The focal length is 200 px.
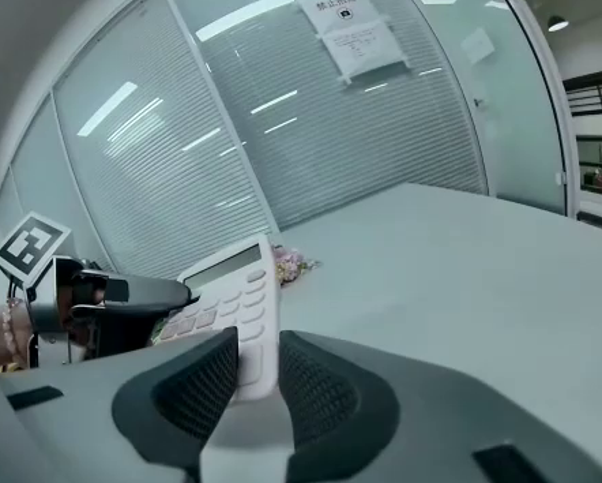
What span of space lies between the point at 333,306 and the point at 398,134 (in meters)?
0.876

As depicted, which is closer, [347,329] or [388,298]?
[347,329]

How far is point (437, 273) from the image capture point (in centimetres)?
30.3

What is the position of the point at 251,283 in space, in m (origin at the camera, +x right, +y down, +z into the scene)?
(-0.039, 0.034, 0.162)

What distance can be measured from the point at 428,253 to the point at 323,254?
0.821 ft

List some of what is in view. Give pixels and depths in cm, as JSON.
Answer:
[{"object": "keypad", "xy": [233, 292], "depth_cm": 16.0}]

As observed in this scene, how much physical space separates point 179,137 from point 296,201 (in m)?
0.653

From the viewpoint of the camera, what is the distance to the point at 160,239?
3.155 ft

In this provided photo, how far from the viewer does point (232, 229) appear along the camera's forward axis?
3.135 ft

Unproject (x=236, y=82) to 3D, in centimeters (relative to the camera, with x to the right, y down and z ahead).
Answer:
(-26.6, -72.7, 75.4)

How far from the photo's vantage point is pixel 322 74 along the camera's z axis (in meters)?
0.762

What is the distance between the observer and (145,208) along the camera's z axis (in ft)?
2.964

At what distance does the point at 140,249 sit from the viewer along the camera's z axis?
3.210 feet

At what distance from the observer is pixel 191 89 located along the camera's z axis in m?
0.735

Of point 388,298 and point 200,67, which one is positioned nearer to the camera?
point 388,298

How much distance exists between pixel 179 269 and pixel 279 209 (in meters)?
0.662

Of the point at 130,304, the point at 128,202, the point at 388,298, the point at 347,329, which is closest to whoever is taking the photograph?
the point at 130,304

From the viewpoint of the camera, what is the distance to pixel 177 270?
1.020 meters
